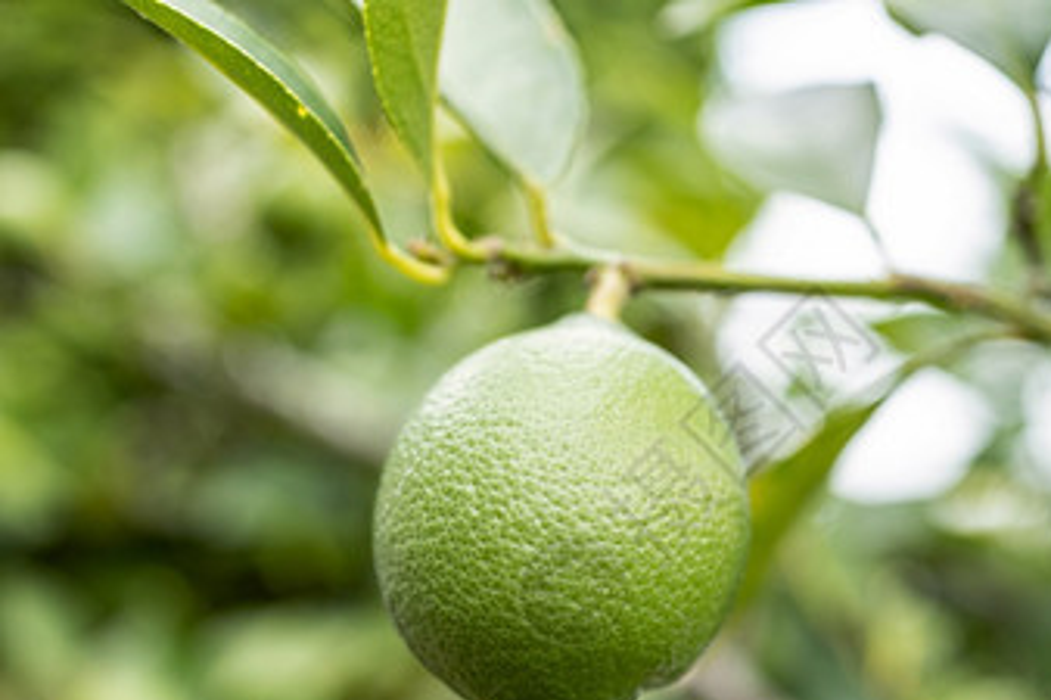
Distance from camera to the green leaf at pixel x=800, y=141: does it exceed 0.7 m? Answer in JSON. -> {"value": false}
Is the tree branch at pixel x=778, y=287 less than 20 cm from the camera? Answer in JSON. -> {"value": false}
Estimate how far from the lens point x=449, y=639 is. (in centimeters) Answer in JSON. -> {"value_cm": 34.3}
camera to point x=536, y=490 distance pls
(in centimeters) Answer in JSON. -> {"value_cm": 34.3}
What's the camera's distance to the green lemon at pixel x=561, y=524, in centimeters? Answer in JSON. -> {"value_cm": 34.1}
